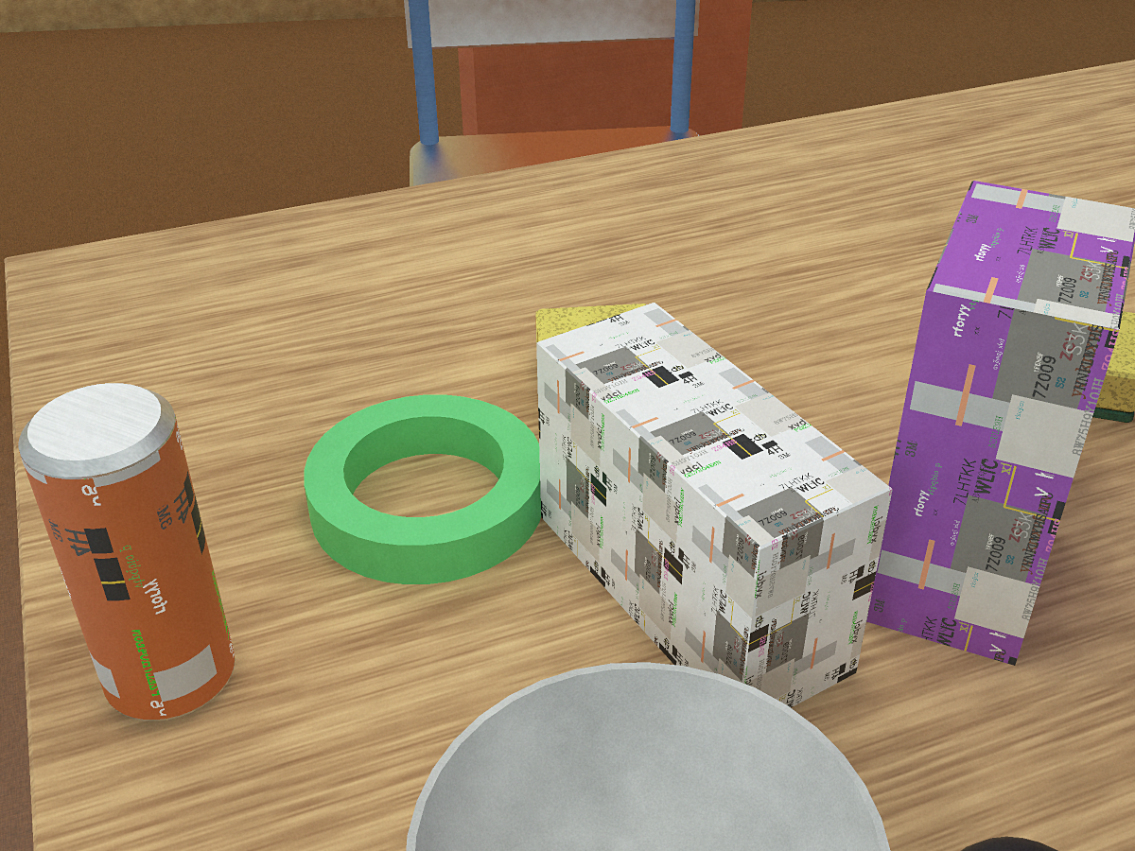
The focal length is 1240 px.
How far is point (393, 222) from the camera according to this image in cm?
83.3

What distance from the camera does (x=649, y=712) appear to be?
0.464 meters

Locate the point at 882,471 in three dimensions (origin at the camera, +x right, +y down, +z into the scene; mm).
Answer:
(158, 23, 621)

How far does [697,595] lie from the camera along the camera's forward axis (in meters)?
0.481

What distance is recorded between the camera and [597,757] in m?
0.462

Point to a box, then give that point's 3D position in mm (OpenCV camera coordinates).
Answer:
(707, 505), at (51, 29, 451)

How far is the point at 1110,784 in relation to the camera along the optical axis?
18.56 inches

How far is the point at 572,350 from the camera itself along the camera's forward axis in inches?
20.76

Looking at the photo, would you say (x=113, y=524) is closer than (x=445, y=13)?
Yes

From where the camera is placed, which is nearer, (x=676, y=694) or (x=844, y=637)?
(x=676, y=694)

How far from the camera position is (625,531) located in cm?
51.8

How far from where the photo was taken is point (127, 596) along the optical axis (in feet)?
1.483

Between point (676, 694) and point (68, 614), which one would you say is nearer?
point (676, 694)

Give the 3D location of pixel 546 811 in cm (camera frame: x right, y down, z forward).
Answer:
(-0.8, 14.0, 45.1)

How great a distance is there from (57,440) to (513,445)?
0.229m

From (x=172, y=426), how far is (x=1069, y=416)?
1.044 feet

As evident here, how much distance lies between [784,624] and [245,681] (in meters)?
0.223

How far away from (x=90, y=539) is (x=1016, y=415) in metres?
0.333
